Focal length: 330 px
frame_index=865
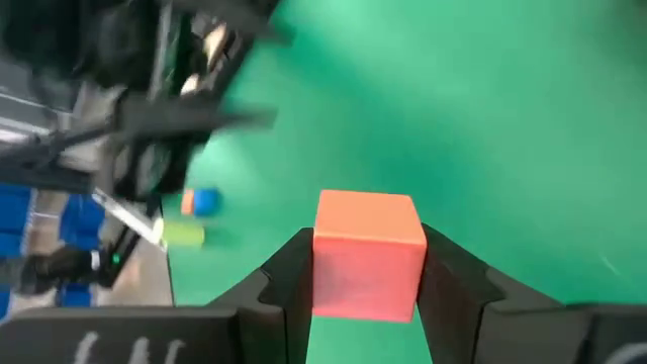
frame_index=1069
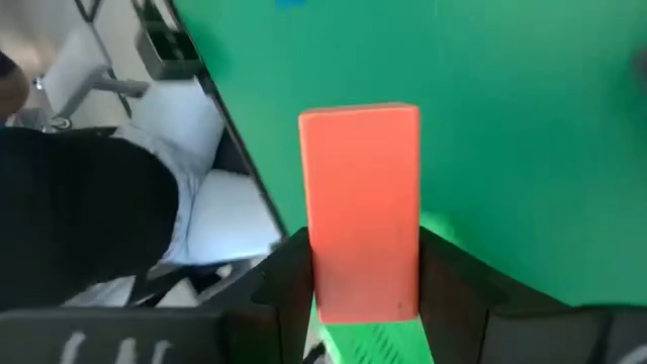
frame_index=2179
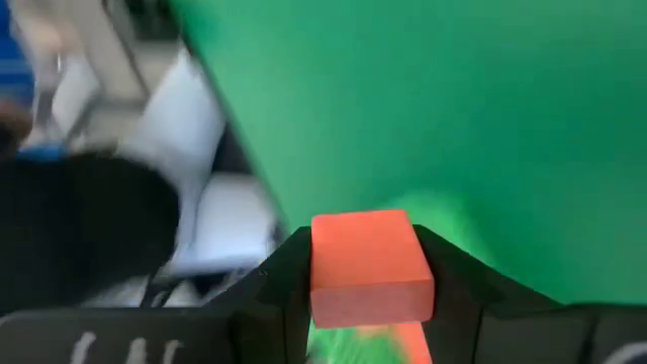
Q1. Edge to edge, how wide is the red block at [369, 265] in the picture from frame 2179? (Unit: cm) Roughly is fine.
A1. 3cm.

